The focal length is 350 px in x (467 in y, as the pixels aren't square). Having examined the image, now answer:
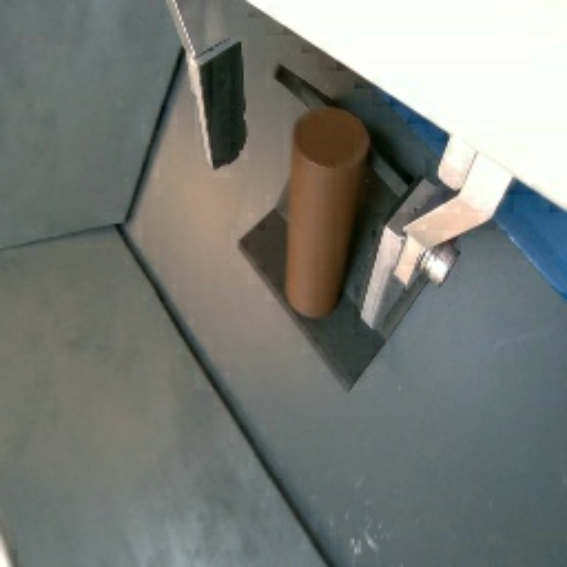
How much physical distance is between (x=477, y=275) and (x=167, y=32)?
305mm

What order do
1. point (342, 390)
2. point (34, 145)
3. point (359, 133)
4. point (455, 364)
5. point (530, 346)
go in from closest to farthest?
point (359, 133)
point (530, 346)
point (455, 364)
point (342, 390)
point (34, 145)

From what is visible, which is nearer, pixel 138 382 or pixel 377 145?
pixel 377 145

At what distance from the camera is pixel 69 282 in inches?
15.13

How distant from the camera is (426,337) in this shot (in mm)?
241

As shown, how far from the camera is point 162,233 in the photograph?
0.375m

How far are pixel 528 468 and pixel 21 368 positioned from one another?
444mm

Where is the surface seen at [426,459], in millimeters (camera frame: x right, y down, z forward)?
(108, 96, 249)

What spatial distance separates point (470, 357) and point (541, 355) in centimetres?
3.8

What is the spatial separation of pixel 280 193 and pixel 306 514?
0.708 ft

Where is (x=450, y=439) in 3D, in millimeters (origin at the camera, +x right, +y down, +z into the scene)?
(121, 82, 239)

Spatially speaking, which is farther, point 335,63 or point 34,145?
point 34,145

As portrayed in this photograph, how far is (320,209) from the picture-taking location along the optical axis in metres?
0.184

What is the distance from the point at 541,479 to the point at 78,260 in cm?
44.6

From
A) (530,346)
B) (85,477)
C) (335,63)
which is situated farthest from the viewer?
(85,477)

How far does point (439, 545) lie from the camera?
0.250 meters

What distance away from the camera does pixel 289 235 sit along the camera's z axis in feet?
0.716

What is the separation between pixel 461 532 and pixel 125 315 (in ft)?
1.108

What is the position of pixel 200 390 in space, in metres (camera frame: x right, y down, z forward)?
(-0.076, 0.080, 0.342)

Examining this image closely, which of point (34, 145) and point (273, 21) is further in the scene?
point (34, 145)

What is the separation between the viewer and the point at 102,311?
372mm

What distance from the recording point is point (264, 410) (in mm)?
324

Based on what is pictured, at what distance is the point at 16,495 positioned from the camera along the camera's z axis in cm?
31.4
